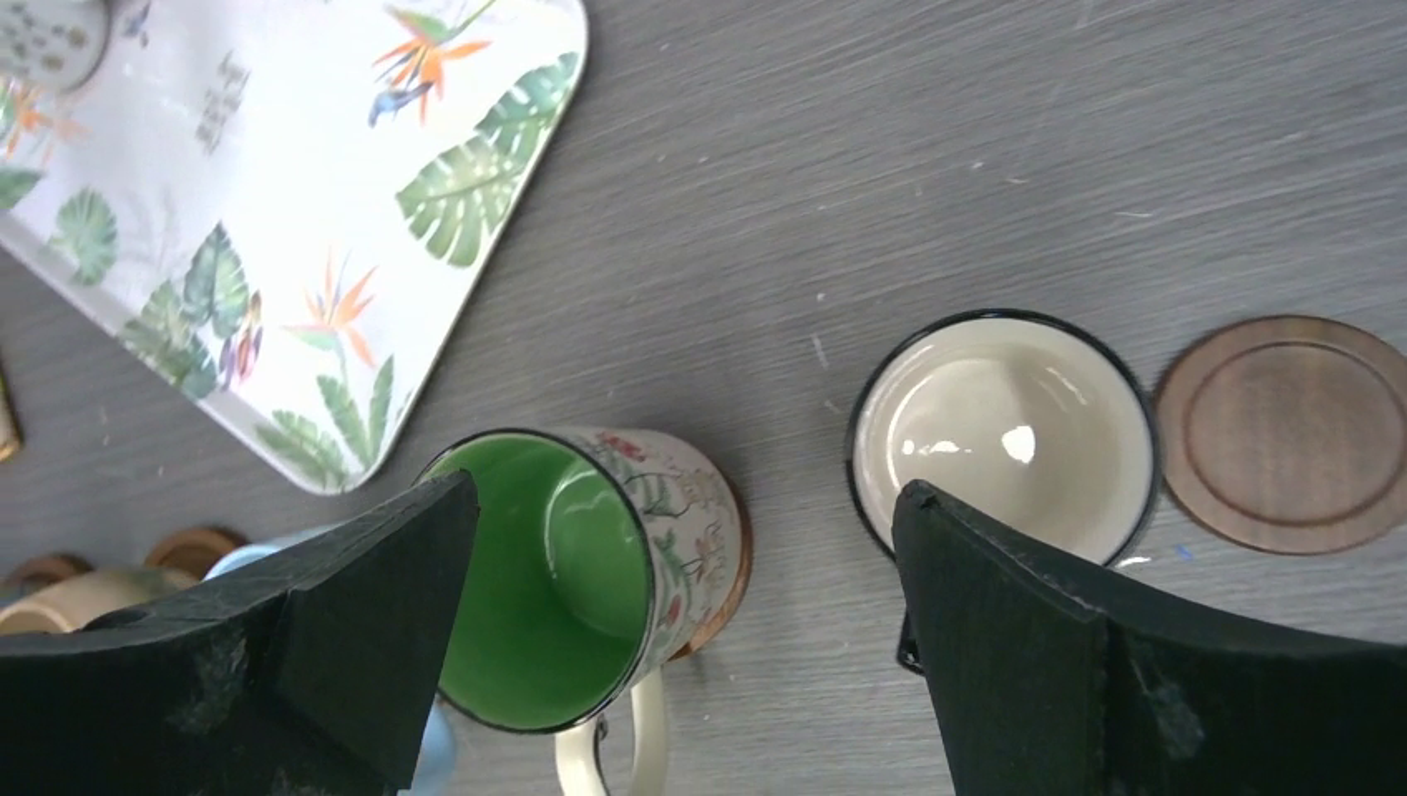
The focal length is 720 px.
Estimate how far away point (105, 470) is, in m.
0.475
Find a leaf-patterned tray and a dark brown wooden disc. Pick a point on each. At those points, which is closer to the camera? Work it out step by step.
Leaf-patterned tray: pixel (261, 191), depth ~ 43.2 cm
Dark brown wooden disc: pixel (1281, 397), depth ~ 26.7 cm
Compare the depths: 26.7 < 43.2
Closer to the camera: dark brown wooden disc
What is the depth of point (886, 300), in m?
0.321
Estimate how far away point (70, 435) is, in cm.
48.7
